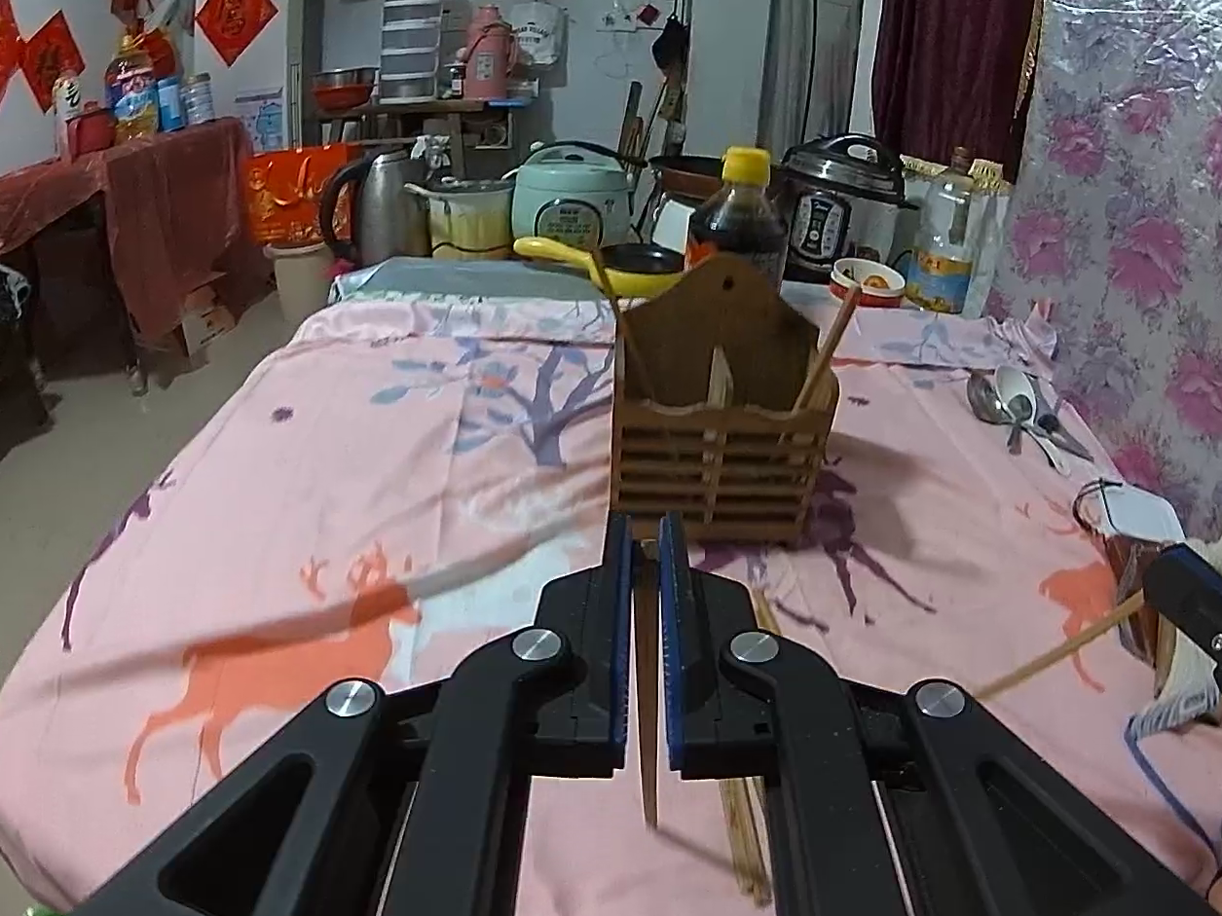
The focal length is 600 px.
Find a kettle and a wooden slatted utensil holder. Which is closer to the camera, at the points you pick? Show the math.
Kettle: pixel (386, 218), depth ≈ 98.6 cm
Wooden slatted utensil holder: pixel (716, 447), depth ≈ 38.5 cm
Comparison: 38.5 < 98.6
Answer: wooden slatted utensil holder
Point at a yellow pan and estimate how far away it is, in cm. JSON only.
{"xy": [640, 272], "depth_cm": 85.2}
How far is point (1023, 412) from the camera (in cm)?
62.1
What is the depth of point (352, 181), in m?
0.961
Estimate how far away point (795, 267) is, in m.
1.065
